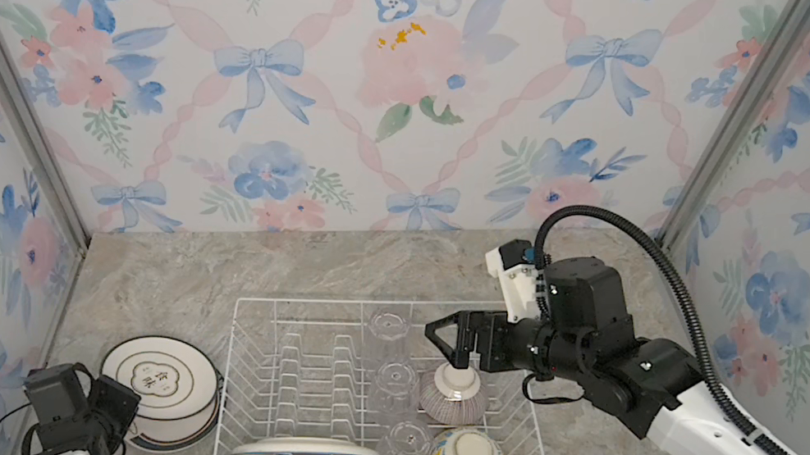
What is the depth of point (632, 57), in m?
0.967
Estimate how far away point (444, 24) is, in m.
0.928
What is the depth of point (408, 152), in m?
1.106
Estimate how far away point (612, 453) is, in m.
0.944
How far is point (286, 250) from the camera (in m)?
1.211
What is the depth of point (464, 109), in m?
1.036
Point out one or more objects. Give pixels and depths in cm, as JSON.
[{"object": "clear glass", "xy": [387, 325], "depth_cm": 96.1}, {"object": "clear glass", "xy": [395, 452], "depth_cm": 81.7}]
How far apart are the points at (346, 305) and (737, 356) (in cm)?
68.2
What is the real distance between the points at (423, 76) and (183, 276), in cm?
56.5
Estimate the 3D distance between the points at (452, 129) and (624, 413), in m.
0.658
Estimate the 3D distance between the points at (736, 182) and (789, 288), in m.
0.225
